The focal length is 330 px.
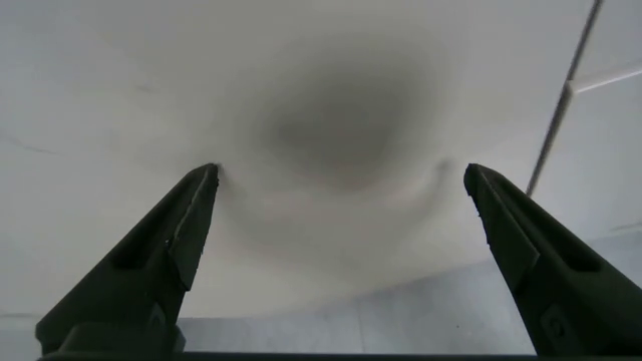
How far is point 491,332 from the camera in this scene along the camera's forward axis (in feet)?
1.826

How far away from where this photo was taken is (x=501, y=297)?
577 mm

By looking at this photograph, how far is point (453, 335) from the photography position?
22.75 inches

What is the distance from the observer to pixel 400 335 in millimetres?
612

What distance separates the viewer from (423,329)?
600 mm
